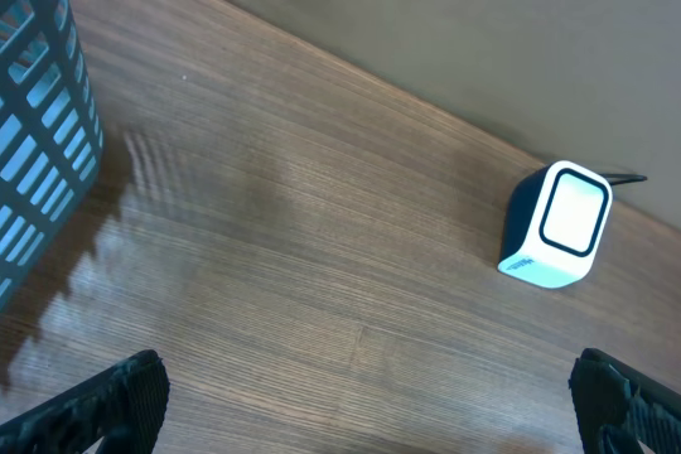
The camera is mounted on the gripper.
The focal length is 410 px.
You're trying to reach the blue slatted basket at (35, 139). Move left or right?
Answer: left
The blue slatted basket: still ahead of the fingertips after they advance 12 centimeters in the direction they face? Write 1 for yes and 0 for no.
Answer: 1
Quick sanity check: is the white barcode scanner closer than 90 centimeters to the end effector tips? Write 1 for yes and 0 for no.
Answer: 1
